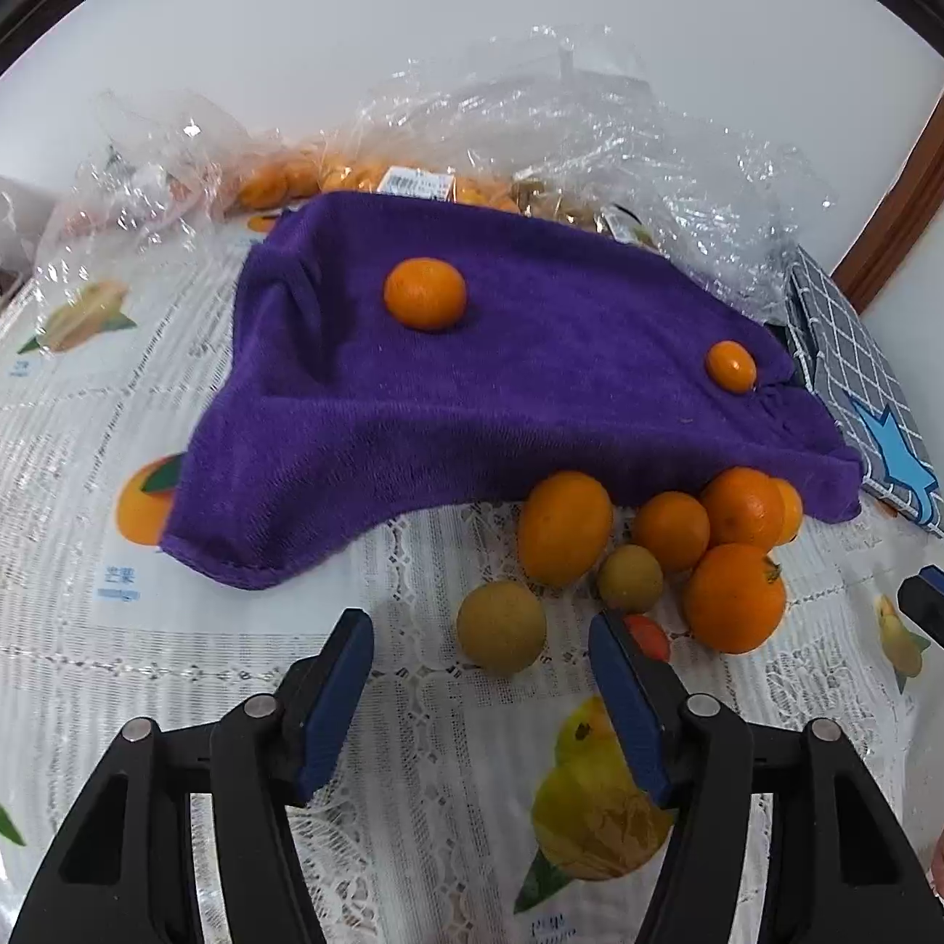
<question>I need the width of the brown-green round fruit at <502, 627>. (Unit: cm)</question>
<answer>Approx. 2.5 cm.</answer>
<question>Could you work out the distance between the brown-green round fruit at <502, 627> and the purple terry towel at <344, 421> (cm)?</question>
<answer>Approx. 7.4 cm.</answer>
